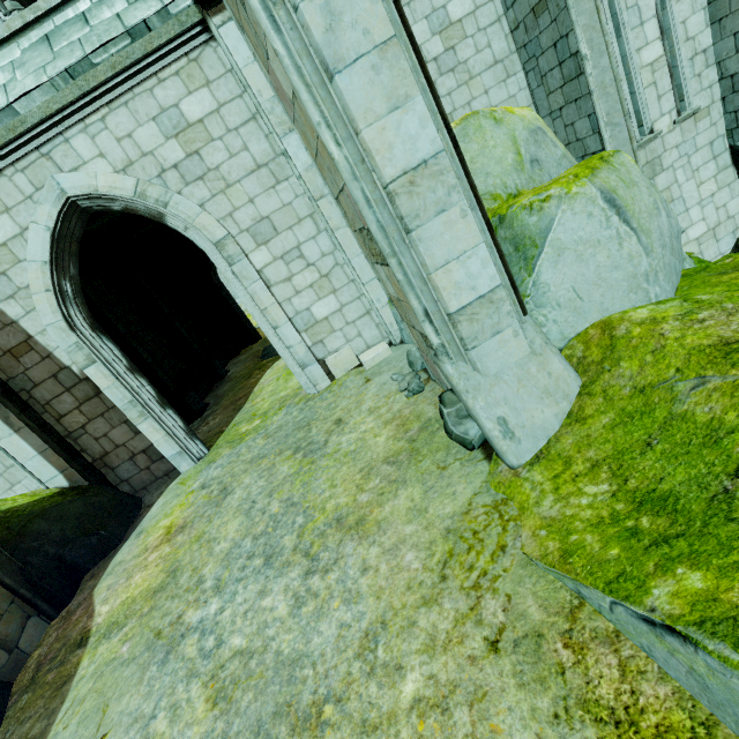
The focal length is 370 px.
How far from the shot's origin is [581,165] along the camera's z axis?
12.0ft

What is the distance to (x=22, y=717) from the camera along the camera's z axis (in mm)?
3721

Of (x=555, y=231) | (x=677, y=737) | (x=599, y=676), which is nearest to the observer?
(x=677, y=737)

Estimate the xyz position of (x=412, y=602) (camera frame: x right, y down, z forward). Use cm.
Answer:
(30, 162, 258)

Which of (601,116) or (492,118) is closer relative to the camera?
(492,118)

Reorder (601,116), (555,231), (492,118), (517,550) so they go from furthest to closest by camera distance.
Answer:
1. (601,116)
2. (492,118)
3. (555,231)
4. (517,550)

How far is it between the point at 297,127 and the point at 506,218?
234 cm

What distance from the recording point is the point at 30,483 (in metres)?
8.07

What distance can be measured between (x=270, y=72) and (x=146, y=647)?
5.65 metres

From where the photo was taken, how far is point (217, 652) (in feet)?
10.2

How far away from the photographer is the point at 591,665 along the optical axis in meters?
1.82

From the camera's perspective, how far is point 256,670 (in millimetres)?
2770

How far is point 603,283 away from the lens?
350 centimetres

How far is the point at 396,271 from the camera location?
296 centimetres

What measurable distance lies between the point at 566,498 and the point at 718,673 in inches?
48.1

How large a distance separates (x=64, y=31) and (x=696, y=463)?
897 cm

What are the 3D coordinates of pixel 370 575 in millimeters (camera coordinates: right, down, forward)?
(5, 1646, 2951)

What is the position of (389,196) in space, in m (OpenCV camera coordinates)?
(0.15, -1.25, 2.67)

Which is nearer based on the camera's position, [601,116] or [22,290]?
[22,290]

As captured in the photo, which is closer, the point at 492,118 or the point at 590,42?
the point at 492,118

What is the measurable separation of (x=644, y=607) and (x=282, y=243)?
6479mm

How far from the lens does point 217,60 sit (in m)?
5.59

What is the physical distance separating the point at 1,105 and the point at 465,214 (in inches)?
267
